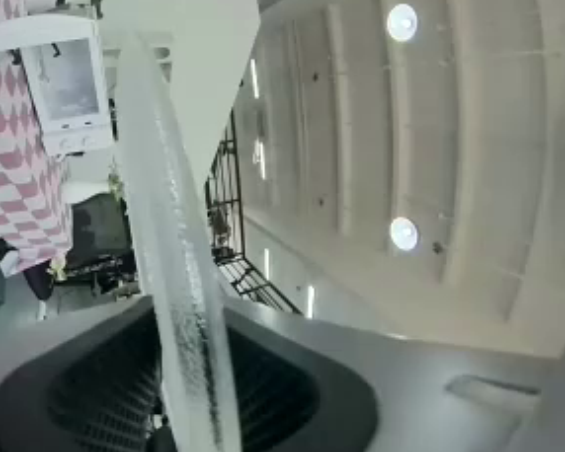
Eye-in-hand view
Work out how far the spot at (36, 360) is from the point at pixel (172, 229). Report lengths in cm. Leave out the unit.
=> 5.8
Roughly how much farther back than the spot at (99, 370) is the spot at (226, 362), in cm? Leave out the unit.
=> 2.5
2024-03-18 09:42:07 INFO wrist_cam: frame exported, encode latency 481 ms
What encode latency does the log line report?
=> 481 ms
What's the range from the camera to the point at pixel (172, 229), in cm? Leave out the unit.
=> 9.9
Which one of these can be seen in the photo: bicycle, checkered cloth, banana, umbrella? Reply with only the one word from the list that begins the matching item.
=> checkered
How far from the camera would you say the spot at (36, 360) is, in cm? Leave out the unit.
=> 5.6
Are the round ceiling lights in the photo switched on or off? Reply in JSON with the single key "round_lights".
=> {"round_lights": "on"}
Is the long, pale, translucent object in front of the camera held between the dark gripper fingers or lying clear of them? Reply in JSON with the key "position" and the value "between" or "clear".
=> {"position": "between"}
